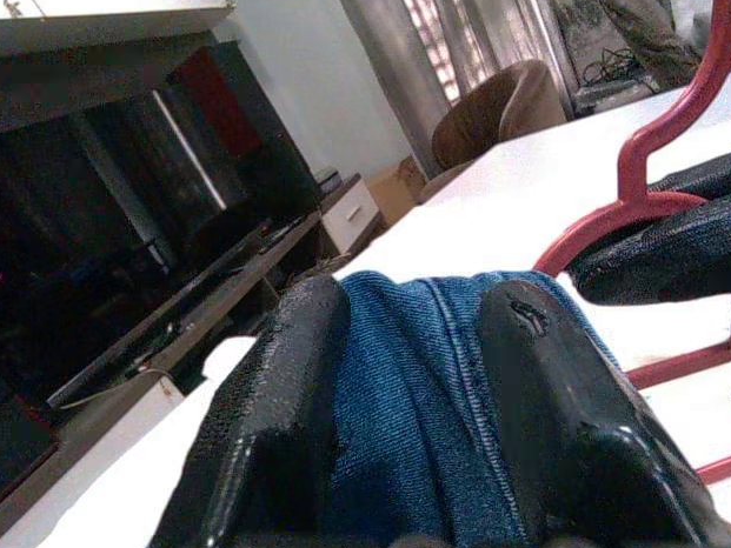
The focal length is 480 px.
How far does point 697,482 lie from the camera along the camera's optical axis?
0.06 m

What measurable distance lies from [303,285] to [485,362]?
0.138 feet

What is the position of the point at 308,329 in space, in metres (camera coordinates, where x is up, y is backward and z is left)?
(-0.009, -0.080, 0.009)

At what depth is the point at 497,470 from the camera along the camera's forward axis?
0.317 ft

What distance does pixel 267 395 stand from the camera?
0.06 metres

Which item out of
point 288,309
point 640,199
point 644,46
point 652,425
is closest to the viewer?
point 652,425

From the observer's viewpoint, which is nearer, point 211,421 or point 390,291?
point 211,421

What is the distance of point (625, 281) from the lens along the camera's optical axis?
12.8 centimetres

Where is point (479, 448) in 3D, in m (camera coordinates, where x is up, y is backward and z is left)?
(-0.036, -0.098, -0.024)

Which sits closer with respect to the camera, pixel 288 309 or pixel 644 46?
pixel 288 309

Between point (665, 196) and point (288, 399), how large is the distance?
11.5 centimetres

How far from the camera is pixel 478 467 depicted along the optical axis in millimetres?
97

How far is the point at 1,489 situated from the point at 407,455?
4.178ft

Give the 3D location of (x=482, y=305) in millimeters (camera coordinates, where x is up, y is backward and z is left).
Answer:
(-7, -106, -26)

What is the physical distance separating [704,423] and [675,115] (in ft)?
0.53

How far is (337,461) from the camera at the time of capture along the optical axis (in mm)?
94

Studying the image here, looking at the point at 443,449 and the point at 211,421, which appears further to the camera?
the point at 443,449

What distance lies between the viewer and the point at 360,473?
9.5cm

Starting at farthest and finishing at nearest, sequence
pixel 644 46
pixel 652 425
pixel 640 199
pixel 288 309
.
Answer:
pixel 644 46 > pixel 640 199 > pixel 288 309 > pixel 652 425

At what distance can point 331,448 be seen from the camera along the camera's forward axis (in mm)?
81

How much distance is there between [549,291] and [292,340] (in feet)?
0.20

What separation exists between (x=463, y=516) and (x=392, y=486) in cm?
1.5

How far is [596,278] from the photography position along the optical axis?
12.9 cm
